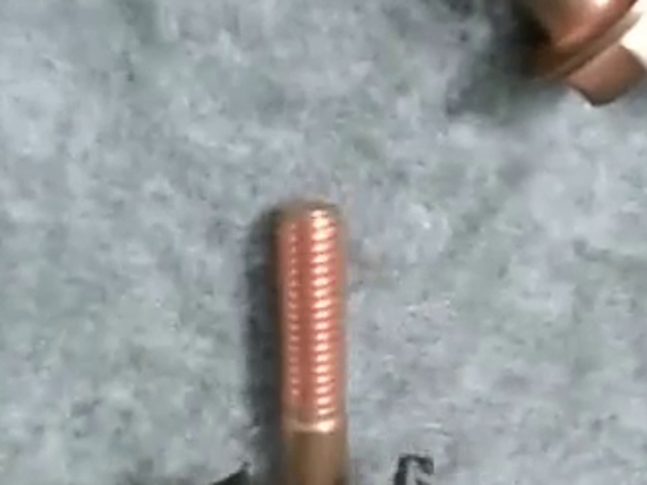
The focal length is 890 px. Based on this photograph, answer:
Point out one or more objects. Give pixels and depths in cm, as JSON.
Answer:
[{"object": "bolt", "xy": [310, 377], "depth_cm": 11.8}]

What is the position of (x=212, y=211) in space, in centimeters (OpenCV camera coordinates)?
(-1.5, -0.4, 11.9)

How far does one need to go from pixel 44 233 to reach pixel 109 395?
0.084ft

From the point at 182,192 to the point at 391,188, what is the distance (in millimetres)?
28

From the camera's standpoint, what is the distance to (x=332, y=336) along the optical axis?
119mm

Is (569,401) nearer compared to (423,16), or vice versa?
(423,16)

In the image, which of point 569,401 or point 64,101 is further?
point 569,401

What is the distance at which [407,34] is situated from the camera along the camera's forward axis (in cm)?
11.5

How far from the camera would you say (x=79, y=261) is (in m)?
0.119

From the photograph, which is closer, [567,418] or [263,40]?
[263,40]

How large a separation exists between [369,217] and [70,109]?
0.137ft

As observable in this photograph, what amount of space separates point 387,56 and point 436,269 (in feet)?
0.100

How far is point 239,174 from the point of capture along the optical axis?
118 millimetres

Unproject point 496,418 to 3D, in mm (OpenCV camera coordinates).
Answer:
(27, 27, 137)

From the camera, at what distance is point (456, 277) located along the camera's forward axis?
128 millimetres

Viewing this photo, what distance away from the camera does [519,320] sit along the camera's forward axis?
132 millimetres

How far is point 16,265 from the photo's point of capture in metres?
0.117

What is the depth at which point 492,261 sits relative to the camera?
0.128 meters
